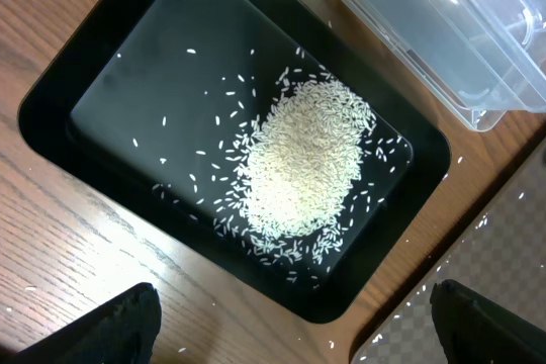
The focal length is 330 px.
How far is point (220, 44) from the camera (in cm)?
25.6
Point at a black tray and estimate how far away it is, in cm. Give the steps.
Position in the image: (123, 79)
Endpoints: (82, 24), (405, 226)
Size in pixels = sqrt((405 - 82)^2 + (226 - 24)^2) = 381 px
Real size: about 27.7 cm
Depth = focal length * real size / size in pixels = 330 * 27.7 / 381 = 24.0 cm
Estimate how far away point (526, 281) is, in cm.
34.9
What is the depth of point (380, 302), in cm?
32.2
